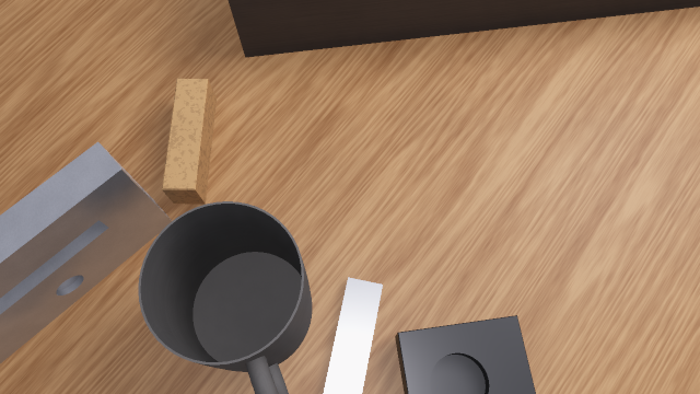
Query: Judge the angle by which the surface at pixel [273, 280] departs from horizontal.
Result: 0°.
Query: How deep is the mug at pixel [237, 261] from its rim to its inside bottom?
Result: 8.7 centimetres.
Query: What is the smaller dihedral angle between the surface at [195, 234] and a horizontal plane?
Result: 89°.
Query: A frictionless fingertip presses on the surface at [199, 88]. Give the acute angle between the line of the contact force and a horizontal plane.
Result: 89°.
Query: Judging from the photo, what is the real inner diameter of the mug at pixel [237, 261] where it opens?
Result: 7.6 centimetres.
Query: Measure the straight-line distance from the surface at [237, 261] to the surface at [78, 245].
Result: 9.3 centimetres.
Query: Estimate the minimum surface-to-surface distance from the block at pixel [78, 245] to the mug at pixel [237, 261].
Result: 4.1 centimetres.
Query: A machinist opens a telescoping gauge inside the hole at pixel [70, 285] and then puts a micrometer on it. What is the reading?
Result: 1.7 centimetres.
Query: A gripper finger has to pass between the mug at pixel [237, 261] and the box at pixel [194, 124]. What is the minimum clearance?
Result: 4.0 centimetres.
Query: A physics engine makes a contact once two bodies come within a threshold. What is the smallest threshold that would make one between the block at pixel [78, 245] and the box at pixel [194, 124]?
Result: 0.8 centimetres.
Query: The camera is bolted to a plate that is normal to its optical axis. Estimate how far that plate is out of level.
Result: 20°.
